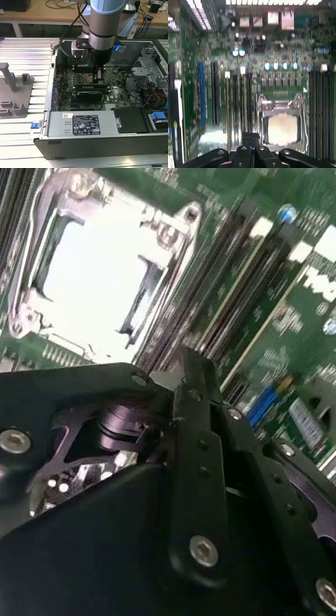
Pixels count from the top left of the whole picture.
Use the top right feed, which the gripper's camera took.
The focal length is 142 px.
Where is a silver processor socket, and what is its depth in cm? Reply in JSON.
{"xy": [281, 129], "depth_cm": 20.5}
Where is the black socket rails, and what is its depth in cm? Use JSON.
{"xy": [238, 104], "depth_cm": 20.6}
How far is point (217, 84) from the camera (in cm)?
20.3
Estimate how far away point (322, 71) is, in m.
0.20
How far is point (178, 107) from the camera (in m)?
0.14
